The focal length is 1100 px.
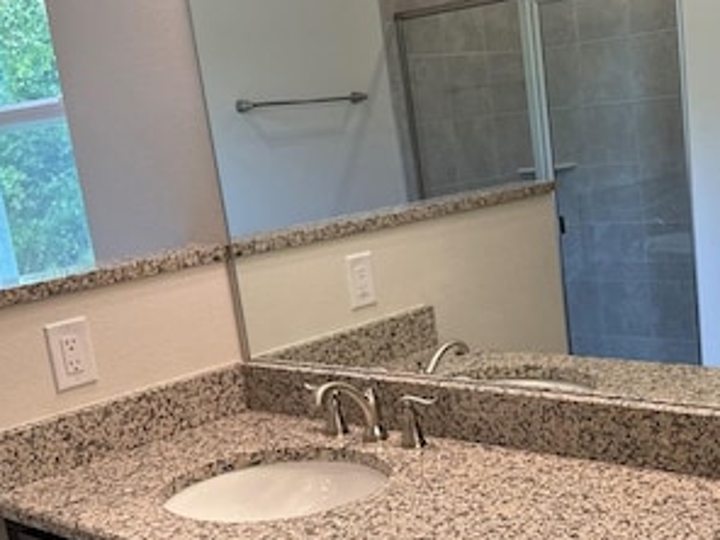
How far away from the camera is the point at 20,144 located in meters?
3.45

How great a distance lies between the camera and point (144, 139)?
2523 millimetres

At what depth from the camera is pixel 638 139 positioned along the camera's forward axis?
1.59m

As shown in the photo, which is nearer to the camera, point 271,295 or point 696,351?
point 696,351

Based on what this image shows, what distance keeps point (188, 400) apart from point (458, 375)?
0.56 metres

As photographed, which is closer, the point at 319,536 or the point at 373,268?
the point at 319,536

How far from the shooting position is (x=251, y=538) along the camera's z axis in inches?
59.5

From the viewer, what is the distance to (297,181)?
222 cm

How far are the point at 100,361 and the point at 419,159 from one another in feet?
2.22

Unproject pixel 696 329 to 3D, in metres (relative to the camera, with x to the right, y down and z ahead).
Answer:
(0.49, 0.09, 1.55)

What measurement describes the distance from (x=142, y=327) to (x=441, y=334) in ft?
1.83

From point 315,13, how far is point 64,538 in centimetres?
104

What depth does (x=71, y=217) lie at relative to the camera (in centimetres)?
332

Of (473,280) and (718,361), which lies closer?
(718,361)

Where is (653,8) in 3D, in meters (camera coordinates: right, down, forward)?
(0.41, -0.37, 1.53)

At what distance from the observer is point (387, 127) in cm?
207

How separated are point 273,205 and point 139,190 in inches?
18.0

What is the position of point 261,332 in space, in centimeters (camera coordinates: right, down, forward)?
(-19, 13, 223)

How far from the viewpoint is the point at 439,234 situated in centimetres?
202

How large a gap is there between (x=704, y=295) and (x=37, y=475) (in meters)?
1.16

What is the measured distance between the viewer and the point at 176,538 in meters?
1.56
